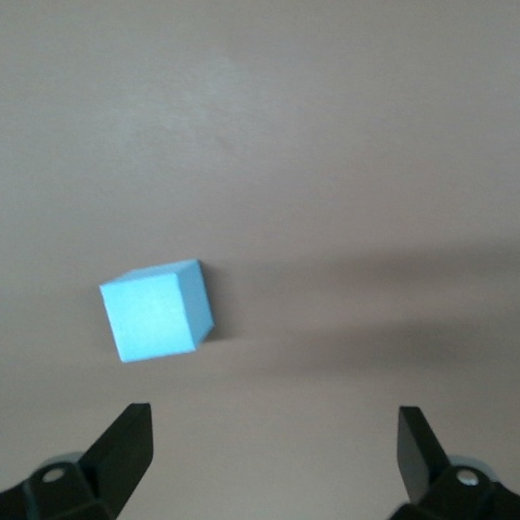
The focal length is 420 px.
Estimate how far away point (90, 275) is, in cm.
37.1
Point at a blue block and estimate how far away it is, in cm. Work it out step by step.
Location: (157, 310)
Endpoints: (109, 324), (208, 300)
Size in pixels = √((208 − 109)² + (324 − 300)²) = 102 px
True size ≈ 8.1 cm
Depth = focal length × true size / size in pixels = 420 × 8.1 / 102 = 33.4 cm
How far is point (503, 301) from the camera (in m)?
0.363
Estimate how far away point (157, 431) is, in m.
0.397
